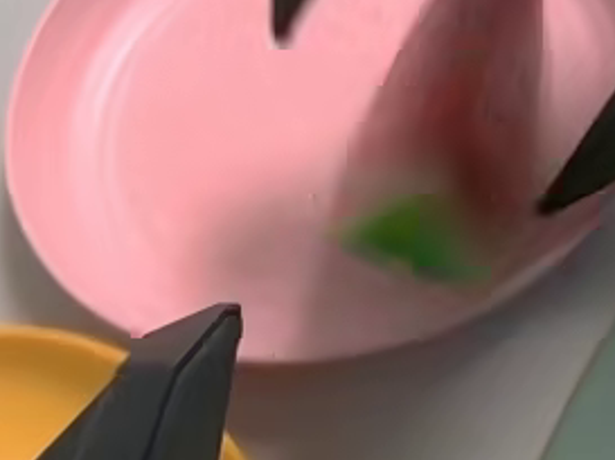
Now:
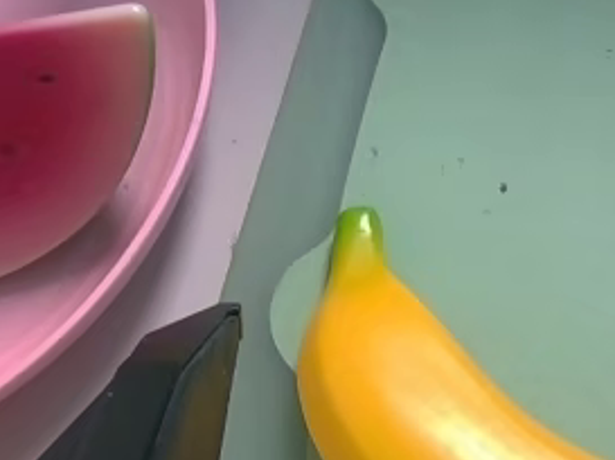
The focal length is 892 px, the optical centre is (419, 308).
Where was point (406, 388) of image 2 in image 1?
out of view
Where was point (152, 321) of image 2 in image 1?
[554, 316]
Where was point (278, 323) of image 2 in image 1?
out of view
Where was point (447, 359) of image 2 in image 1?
out of view
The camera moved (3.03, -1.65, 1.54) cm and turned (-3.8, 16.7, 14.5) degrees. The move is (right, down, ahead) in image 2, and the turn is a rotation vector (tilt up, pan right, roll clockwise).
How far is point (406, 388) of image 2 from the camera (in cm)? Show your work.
In image 1: out of view, so can't triangulate
Depth ≈ 17.4 cm
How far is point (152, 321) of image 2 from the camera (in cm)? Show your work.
In image 1: (554, 316)
Lens distortion: small
Without the rotation = (554, 316) rotated by (3.8, -16.7, -14.5) degrees = (285, 256)
Shift in x = 285 - 152 = 133 px
Pixels from centre = 285 - 419 = -134 px
Depth = (focal length * move right - pixels from centre * move ahead) / shift = (892 * 3.03 - (-134) * 1.54) / 133 = (2702.76 - (-206.36)) / 133 = 2909.12 / 133 = 21.9 cm
